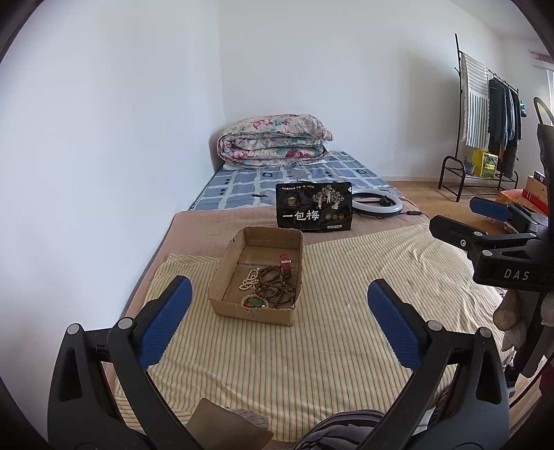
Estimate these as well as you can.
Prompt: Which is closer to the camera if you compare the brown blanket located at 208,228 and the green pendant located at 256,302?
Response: Should be the green pendant.

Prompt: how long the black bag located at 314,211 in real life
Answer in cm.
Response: 23.6 centimetres or so.

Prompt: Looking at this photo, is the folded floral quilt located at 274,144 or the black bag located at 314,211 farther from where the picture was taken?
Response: The folded floral quilt, by depth.

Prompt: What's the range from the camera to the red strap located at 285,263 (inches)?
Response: 18.1 inches from the camera.

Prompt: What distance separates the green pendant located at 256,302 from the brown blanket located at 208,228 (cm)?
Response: Looks like 36.8 centimetres.

